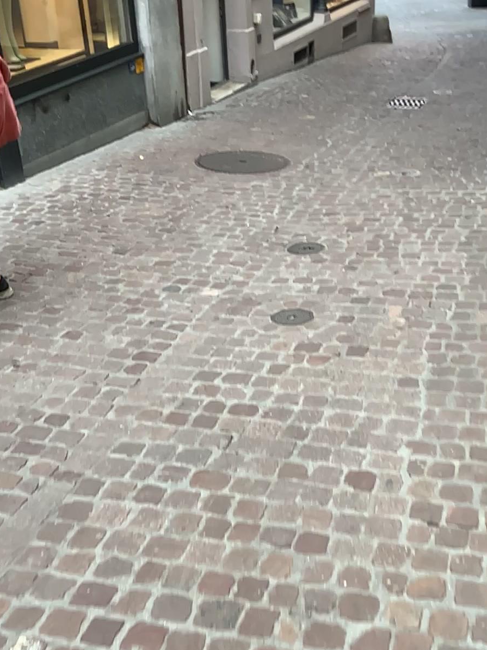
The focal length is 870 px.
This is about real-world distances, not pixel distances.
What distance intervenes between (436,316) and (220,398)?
1.11m

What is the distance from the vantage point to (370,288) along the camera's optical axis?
13.3ft

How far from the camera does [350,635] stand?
6.63 ft

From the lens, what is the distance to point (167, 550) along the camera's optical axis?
2.36 metres

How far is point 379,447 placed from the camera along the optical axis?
9.11 ft

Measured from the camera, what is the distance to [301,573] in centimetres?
224

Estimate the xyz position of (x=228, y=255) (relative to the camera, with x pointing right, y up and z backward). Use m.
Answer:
(-0.08, 0.36, -4.55)

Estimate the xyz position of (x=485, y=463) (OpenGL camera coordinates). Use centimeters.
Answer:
(75, -43, -265)

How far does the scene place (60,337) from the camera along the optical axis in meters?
3.70

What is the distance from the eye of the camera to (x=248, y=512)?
250cm

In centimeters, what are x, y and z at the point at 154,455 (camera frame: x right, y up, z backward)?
(-29, -42, -281)

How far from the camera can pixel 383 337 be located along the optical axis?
3.55 m

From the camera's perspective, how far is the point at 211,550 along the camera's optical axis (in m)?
2.35
